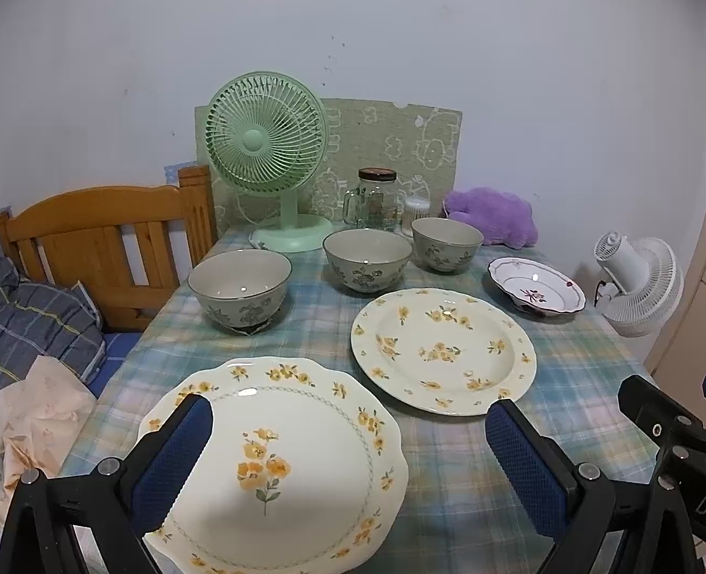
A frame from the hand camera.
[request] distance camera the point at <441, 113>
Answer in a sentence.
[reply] I'd estimate 62.8 cm.
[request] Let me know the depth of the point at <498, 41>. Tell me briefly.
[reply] Around 52.7 cm.
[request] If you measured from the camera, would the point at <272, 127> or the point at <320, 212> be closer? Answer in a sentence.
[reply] The point at <272, 127> is closer.
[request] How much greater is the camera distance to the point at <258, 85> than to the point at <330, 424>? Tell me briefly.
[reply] About 15.4 cm.
